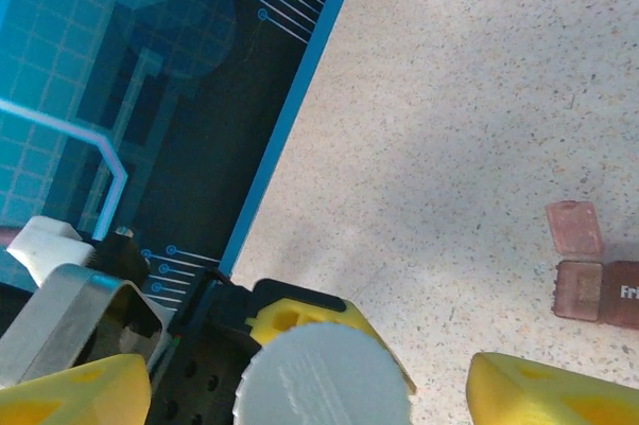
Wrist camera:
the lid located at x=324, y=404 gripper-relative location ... 4mm to the right; 6mm down; 3mm back
